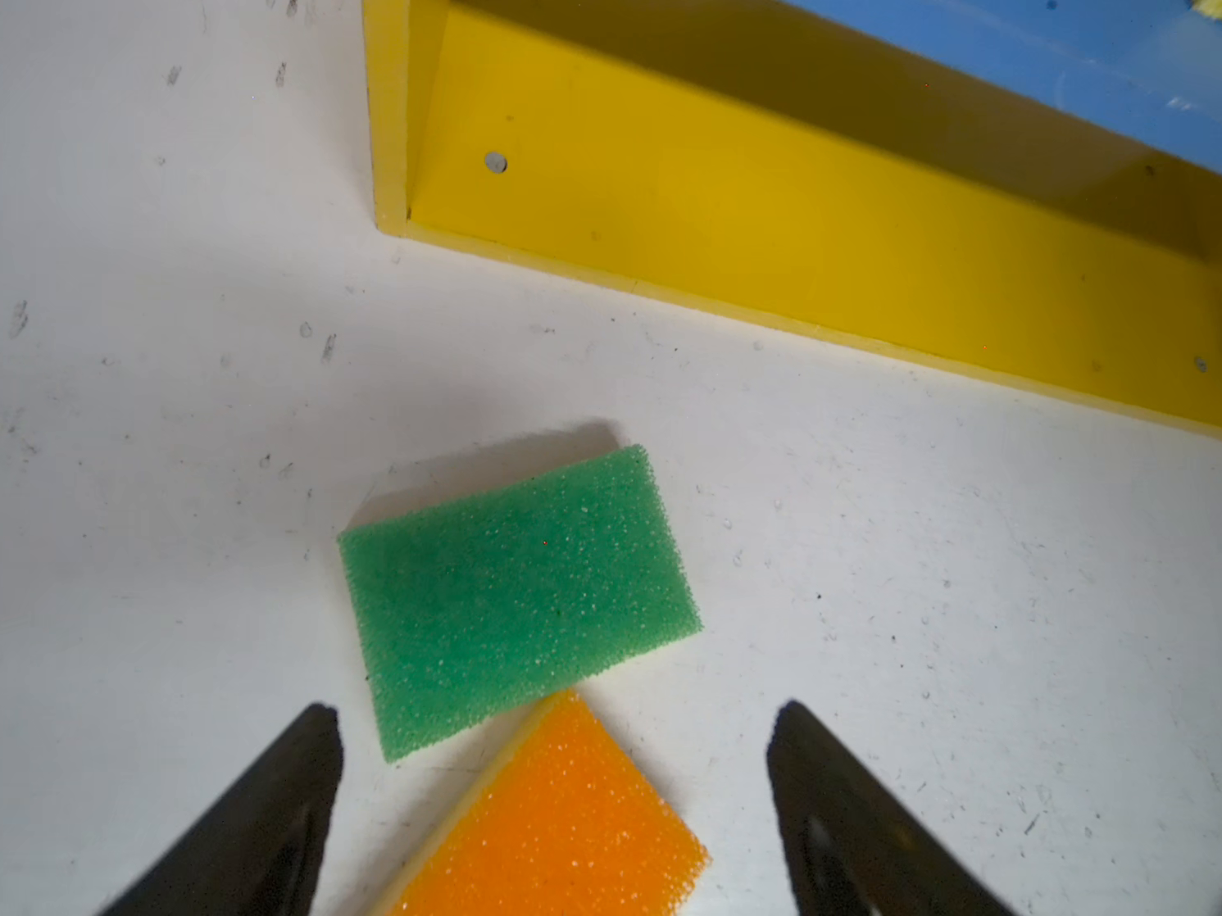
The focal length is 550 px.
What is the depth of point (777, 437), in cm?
25.3
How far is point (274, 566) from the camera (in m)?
0.189
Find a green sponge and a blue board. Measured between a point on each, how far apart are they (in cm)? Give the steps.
Green sponge: at (518, 586), depth ≈ 18.8 cm
Blue board: at (1059, 16), depth ≈ 13.3 cm
Difference in the image plane ≈ 19.7 cm
Depth difference = 18.8 - 13.3 = 5.5 cm
Distance = sqrt(difference in the image plane^2 + depth difference^2) = sqrt(19.7^2 + 5.5^2) = 20.5 cm
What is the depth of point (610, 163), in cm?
25.1
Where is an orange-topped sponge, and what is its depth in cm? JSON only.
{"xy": [562, 836], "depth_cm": 17.3}
